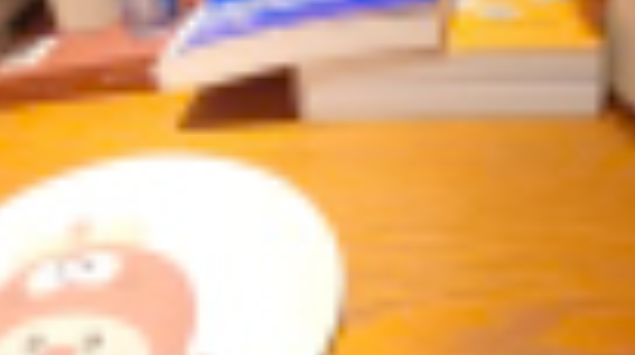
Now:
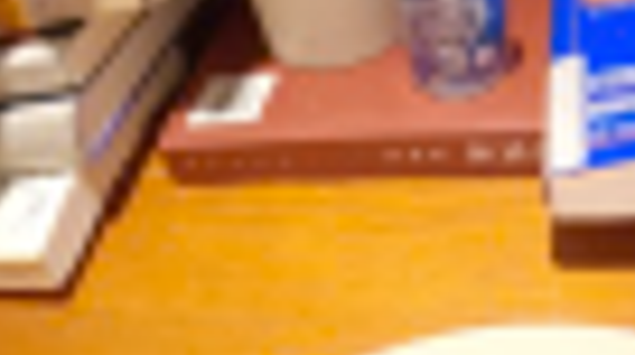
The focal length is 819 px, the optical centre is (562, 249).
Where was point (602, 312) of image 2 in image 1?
[193, 151]
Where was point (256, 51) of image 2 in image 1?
[48, 25]
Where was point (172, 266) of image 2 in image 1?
out of view
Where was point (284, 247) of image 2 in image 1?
[38, 134]
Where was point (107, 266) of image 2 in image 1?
out of view
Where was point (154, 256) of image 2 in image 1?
out of view
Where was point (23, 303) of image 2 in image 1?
out of view
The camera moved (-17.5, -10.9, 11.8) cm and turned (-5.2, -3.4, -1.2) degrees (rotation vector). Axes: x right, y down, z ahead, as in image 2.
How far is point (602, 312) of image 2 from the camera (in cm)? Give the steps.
Same point in image 1: (193, 151)
Lens distortion: too large to triangulate
Depth by eye ≈ 26.7 cm
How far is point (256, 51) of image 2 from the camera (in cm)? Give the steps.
Same point in image 1: (48, 25)
Lens distortion: too large to triangulate
Depth by eye ≈ 33.8 cm
